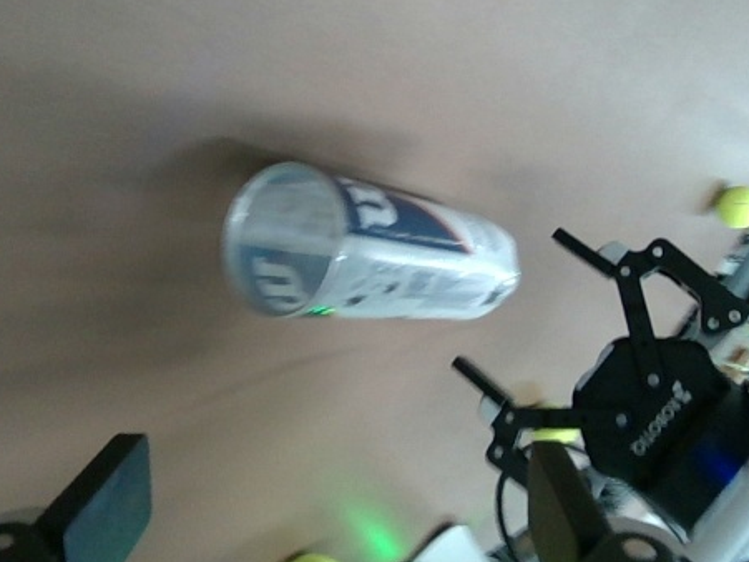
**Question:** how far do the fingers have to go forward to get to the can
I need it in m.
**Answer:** 0.133 m

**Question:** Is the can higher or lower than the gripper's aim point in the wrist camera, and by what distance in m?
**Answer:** up by 0.043 m

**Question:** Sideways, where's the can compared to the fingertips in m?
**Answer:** right by 0.006 m

